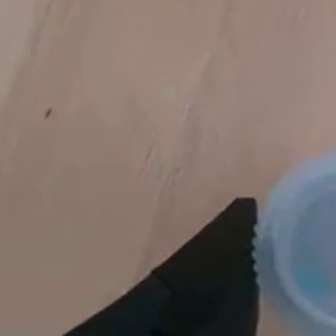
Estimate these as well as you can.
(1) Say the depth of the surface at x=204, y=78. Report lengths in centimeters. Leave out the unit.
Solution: 15.6
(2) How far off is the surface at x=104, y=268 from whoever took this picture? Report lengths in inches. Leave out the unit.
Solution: 6.2
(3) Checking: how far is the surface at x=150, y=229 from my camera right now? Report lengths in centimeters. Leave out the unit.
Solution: 15.5
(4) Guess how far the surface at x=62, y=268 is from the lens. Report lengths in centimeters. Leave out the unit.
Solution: 15.9
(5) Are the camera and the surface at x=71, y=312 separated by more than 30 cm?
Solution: No
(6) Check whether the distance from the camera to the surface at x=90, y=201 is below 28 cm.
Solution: Yes
